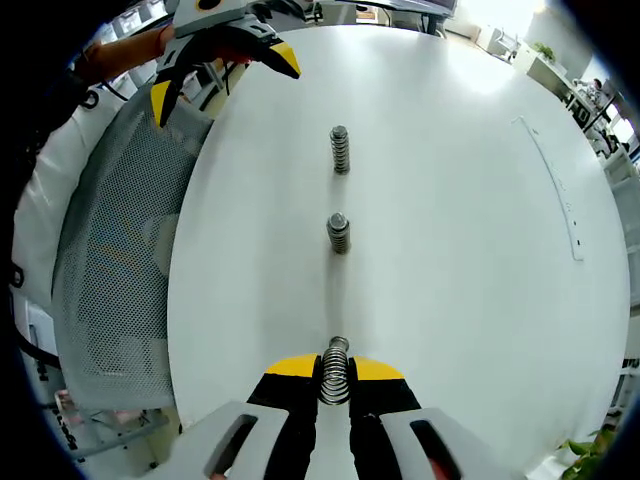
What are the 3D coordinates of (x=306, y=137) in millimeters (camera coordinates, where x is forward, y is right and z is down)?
(223, -27, -141)

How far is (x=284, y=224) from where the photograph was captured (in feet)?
0.65

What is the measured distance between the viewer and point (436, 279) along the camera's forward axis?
17.5cm

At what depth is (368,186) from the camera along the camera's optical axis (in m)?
0.20

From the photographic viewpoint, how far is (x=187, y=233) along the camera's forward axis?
20.8cm

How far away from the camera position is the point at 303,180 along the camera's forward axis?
0.21m

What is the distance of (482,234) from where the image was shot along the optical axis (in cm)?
18.0

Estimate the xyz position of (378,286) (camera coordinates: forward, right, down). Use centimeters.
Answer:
(17.9, 4.2, 2.6)

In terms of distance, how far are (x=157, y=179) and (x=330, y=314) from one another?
0.29 m

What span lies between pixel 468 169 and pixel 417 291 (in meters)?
0.16

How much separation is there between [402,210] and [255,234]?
0.14 m

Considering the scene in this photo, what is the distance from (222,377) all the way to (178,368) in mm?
67

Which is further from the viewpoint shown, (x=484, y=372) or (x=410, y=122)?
(x=410, y=122)

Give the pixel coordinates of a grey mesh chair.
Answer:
[121, 260]

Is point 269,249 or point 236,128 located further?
point 236,128

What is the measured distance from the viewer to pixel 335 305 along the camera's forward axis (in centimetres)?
17.8

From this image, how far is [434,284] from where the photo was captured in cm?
17.5

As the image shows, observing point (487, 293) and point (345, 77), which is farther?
point (345, 77)
